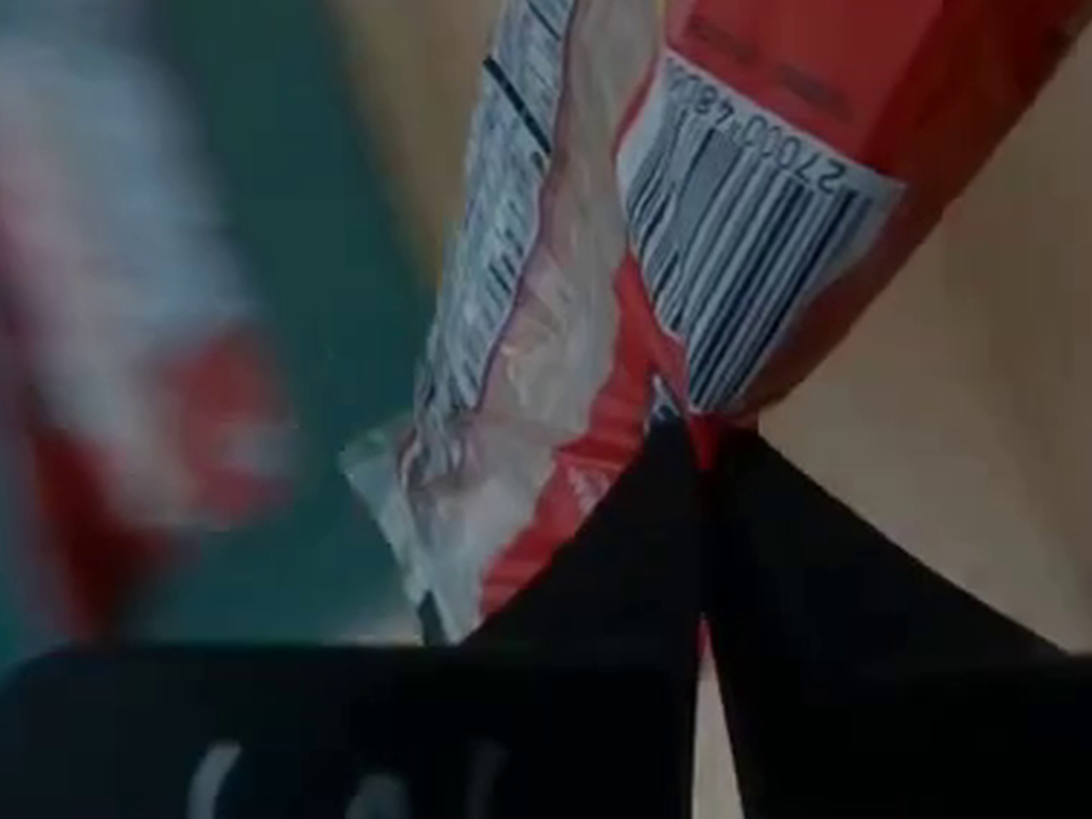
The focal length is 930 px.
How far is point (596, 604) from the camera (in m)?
0.064
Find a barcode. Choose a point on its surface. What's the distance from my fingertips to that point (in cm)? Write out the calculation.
Where the fingertips would meet: at (714, 473), depth ≈ 11.0 cm
Barcode: at (757, 211), depth ≈ 9.2 cm
Ahead = object depth - fingertip depth = 9.2 - 11.0 = -1.8 cm
Right of the fingertips ≈ 0.3 cm
Down from the fingertips ≈ -2.9 cm
Total distance = sqrt(ahead^2 + right^2 + down^2) = sqrt((-1.8)^2 + 0.3^2 + (-2.9)^2) = 3.4 cm
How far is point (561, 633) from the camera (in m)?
0.060
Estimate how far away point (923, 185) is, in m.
0.086
